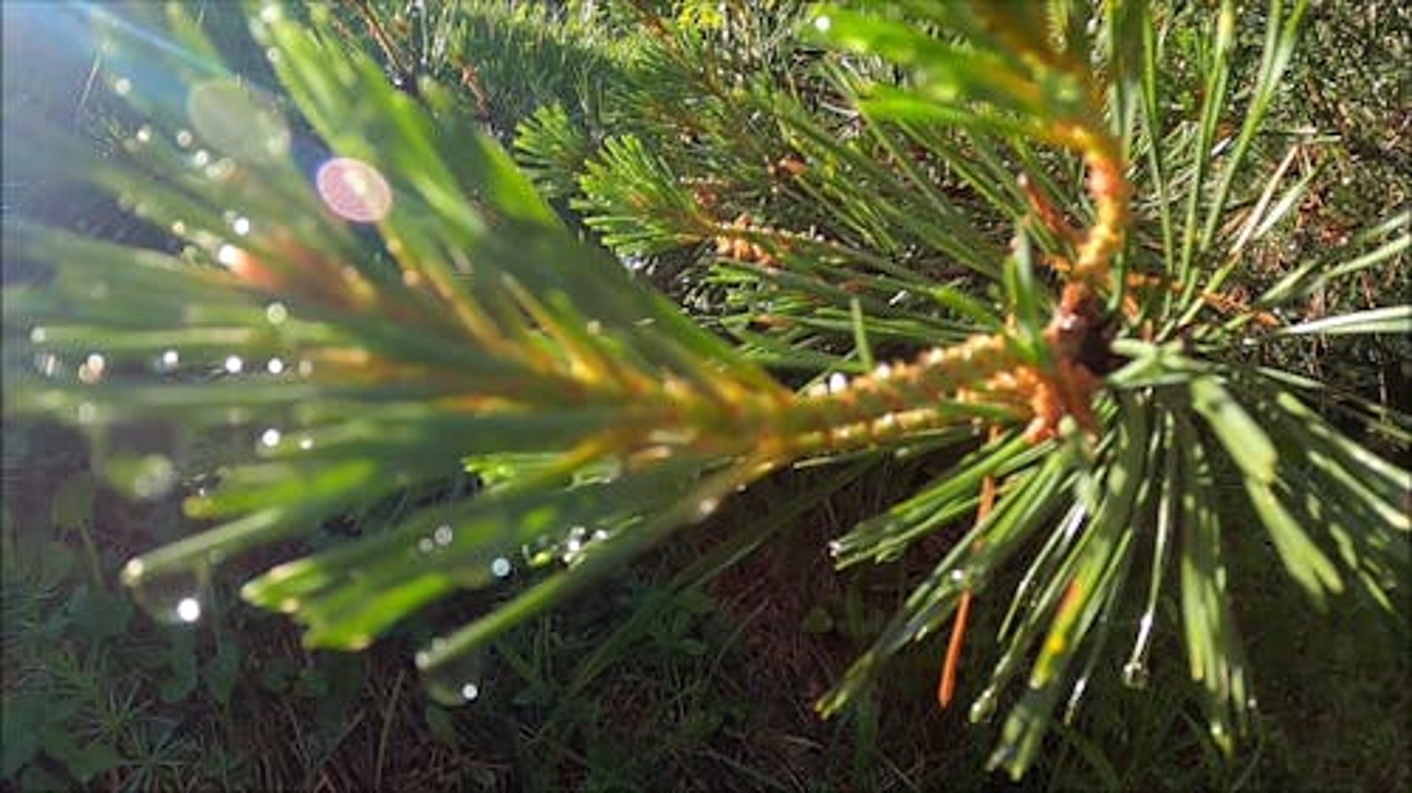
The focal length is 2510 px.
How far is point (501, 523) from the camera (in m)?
0.343
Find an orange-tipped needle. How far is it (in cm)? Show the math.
Position in the image: (961, 613)
Opposite edges: (944, 706), (989, 478)
Size in pixels = √((989 - 944)² + (706 - 478)²) = 232 px
Physical size ≈ 4.0 cm
Distance from the camera = focal length × physical size / size in pixels = 2510 × 4.0 / 232 = 43.3 cm
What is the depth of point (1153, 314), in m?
0.458
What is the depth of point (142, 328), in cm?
34.8
